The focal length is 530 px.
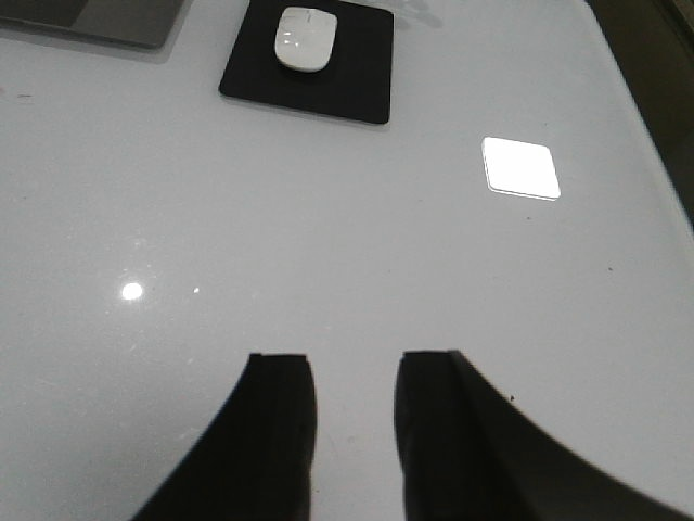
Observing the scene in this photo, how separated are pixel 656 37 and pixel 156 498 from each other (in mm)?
1319

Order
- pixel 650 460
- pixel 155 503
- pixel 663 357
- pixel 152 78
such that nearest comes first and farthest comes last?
pixel 155 503 → pixel 650 460 → pixel 663 357 → pixel 152 78

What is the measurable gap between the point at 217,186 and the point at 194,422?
0.192 meters

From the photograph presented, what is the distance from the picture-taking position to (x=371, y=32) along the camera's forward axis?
60.6cm

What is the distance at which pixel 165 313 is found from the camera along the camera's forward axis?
1.181 ft

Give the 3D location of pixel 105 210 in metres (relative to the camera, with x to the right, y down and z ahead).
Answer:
(-0.178, -0.028, 0.402)

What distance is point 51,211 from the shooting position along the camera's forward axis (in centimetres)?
39.4

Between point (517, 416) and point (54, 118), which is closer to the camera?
point (517, 416)

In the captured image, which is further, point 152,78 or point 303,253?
point 152,78

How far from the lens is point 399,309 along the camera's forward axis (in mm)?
392

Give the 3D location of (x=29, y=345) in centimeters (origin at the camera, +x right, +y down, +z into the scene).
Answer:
(-19.4, 6.0, 33.2)

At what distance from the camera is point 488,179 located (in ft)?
1.622

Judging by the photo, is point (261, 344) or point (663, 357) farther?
point (663, 357)

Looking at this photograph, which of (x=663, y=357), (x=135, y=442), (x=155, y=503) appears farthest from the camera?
(x=663, y=357)

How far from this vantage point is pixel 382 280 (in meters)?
0.405

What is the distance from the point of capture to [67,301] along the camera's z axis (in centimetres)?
35.4

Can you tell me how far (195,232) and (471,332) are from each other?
0.715ft

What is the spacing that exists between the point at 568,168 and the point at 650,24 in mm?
844

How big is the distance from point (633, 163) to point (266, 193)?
1.224ft

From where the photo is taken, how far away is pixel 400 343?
1.232ft

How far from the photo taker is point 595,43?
676mm

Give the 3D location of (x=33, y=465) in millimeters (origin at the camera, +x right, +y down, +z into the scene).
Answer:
(-170, 118, 294)

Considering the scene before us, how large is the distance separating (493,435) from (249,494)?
1.41 inches
